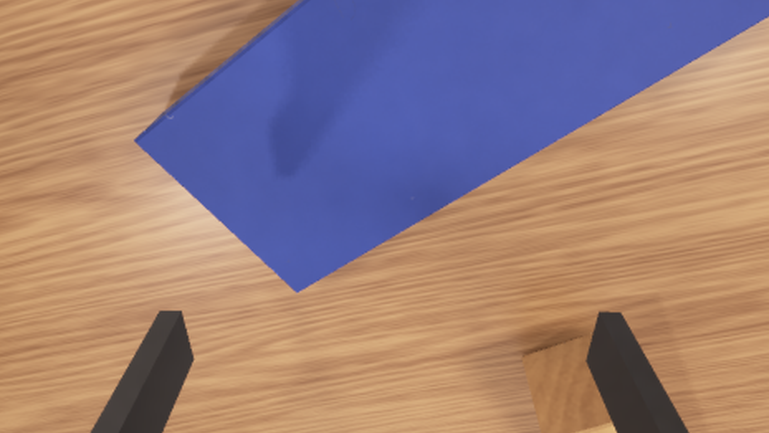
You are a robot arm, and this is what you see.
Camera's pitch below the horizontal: 57°
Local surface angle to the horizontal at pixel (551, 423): 90°
